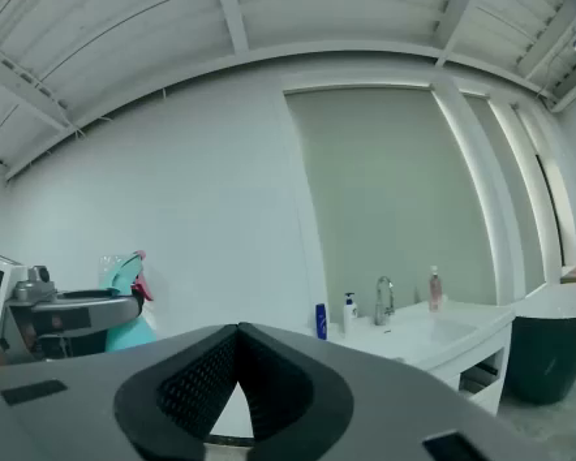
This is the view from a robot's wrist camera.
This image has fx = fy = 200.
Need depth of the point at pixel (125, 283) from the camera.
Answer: 6.6 inches
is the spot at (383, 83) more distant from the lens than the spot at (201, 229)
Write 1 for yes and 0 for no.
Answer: 1
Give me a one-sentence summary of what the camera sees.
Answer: A wide-angle view past a dark gripper shows a white-walled room with a sink counter holding a few bottles, a grey machine on the left and a dark green tub on the right.
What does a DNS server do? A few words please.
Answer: Translates domain names to IP addresses
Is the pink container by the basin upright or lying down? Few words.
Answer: Upright
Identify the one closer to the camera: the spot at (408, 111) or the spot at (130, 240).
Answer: the spot at (130, 240)
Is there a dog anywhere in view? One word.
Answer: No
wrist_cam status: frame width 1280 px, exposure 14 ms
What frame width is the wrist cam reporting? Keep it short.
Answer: 1280 px
